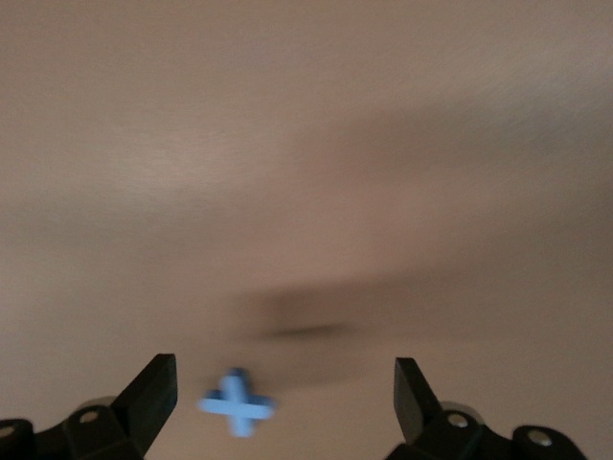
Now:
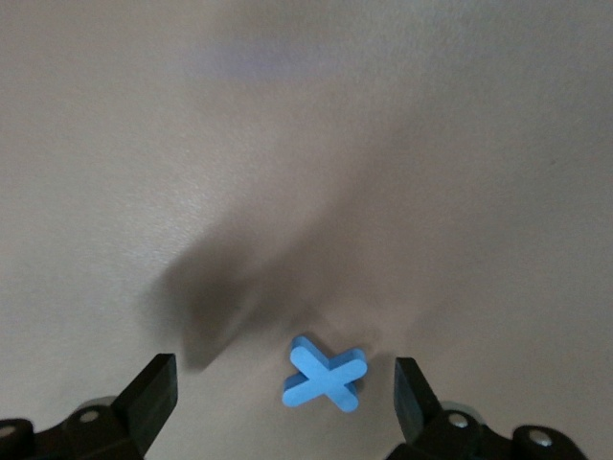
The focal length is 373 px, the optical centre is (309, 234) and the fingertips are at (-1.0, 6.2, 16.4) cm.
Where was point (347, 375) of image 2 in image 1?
[252, 413]
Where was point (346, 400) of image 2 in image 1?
[241, 428]
